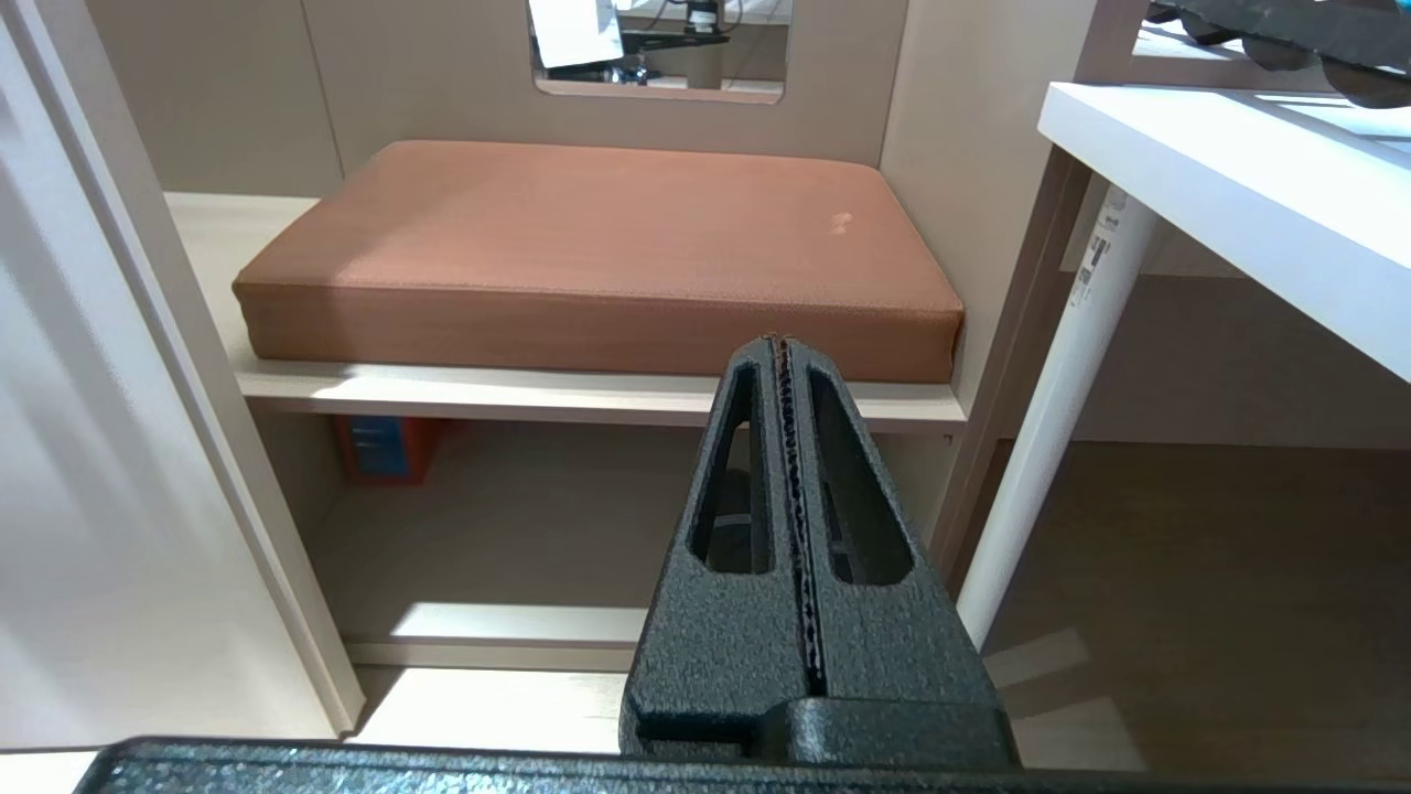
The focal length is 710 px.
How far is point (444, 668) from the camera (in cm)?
89.7
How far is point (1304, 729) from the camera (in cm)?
90.0
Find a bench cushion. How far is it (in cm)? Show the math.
Position in the image: (600, 249)
Edges: (267, 246), (942, 272)
Span in pixels = sqrt((942 - 267)^2 + (272 - 246)^2) = 676 px
Real span: about 67.5 cm
Distance from the camera = focal length * real span / span in pixels = 710 * 67.5 / 676 = 70.9 cm
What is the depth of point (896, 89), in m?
0.95
